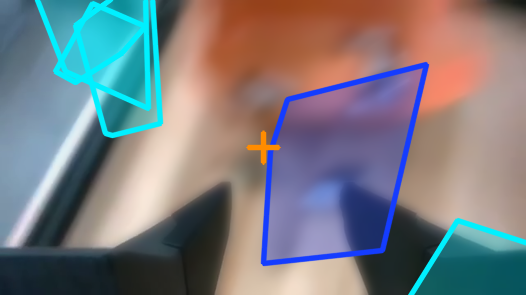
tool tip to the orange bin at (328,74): 19cm
